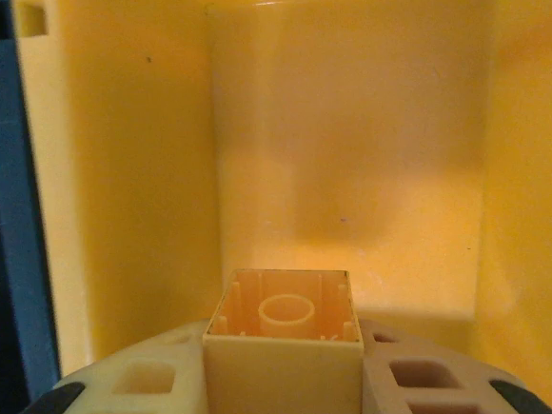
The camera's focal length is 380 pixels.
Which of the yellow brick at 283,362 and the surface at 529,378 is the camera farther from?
surface at 529,378
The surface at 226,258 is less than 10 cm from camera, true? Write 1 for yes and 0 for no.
0
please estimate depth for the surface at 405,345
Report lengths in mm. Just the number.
75
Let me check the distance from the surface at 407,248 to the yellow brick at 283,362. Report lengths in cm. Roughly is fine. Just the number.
8
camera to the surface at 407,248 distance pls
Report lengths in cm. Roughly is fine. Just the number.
14
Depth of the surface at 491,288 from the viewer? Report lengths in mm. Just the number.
127
